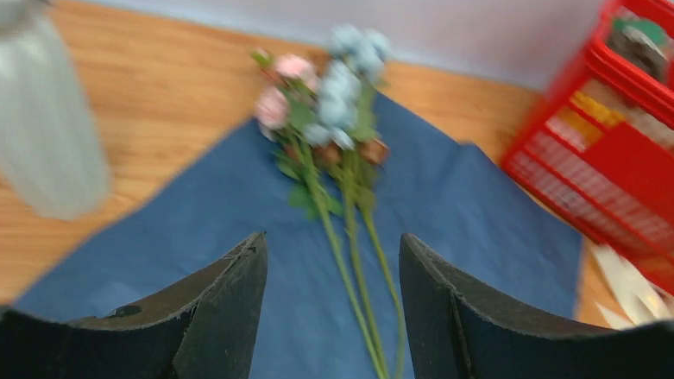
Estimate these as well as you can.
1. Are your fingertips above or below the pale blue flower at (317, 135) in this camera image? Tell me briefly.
The fingertips appear below the pale blue flower at (317, 135) in the camera image.
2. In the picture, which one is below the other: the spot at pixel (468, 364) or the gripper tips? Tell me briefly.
The spot at pixel (468, 364) appears below the gripper tips in the picture.
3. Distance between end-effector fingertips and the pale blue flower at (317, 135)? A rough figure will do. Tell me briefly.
The gap is 34 centimeters.
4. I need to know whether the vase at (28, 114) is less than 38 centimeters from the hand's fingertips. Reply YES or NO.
YES.
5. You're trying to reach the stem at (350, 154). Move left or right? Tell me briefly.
Right for the stem at (350, 154).
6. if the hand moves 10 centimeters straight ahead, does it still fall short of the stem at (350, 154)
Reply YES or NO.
YES.
